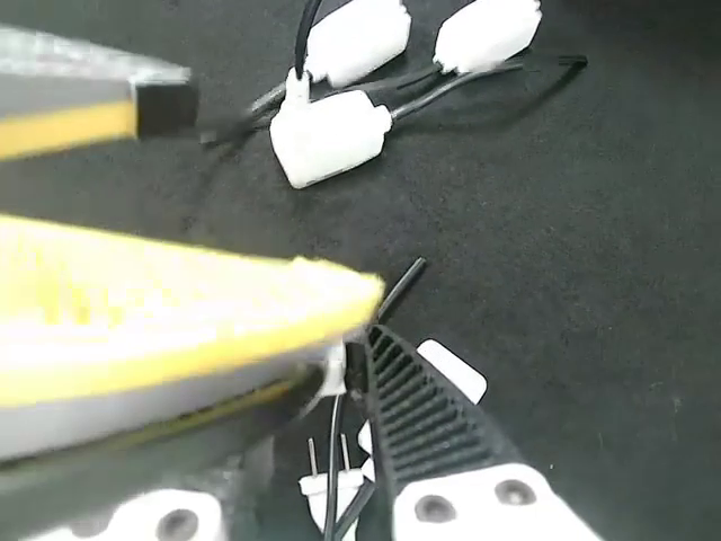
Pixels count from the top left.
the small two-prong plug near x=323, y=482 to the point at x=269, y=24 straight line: 24 cm
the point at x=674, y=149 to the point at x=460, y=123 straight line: 11 cm
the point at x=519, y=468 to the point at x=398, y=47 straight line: 24 cm
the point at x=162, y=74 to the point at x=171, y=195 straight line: 14 cm
